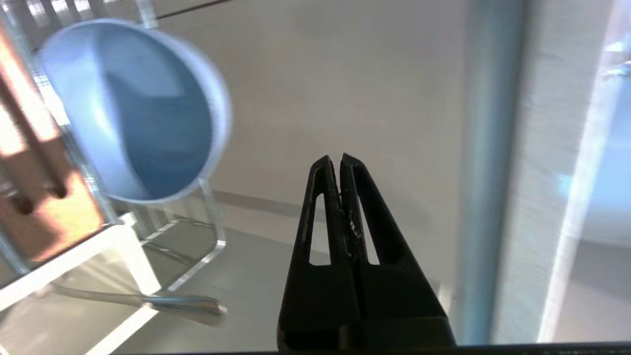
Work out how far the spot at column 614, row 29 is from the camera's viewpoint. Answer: around 15.8cm
